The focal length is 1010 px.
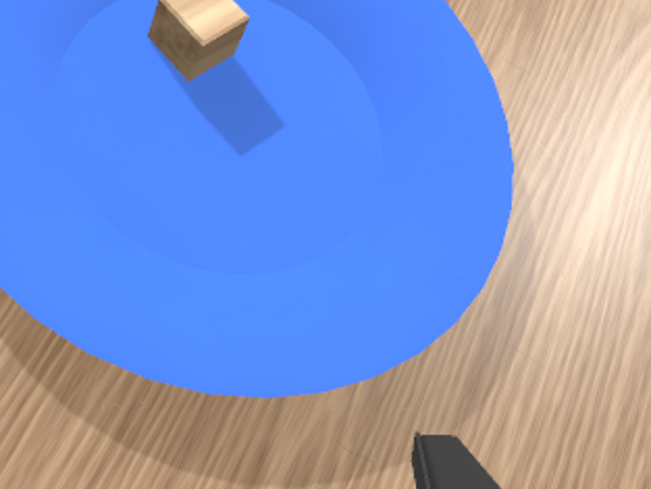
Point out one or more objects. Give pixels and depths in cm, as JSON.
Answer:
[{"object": "plate", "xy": [225, 173], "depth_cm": 28.9}, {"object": "cube", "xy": [198, 26], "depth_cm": 28.4}]

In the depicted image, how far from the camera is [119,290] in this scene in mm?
254

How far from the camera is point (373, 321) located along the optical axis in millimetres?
274

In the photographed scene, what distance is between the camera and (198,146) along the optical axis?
28.9 cm

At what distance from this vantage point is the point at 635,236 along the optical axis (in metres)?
0.34

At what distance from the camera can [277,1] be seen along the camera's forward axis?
1.060 feet

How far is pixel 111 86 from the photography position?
288 millimetres

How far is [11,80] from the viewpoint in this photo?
0.891 feet

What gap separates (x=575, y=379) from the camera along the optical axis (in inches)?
11.94
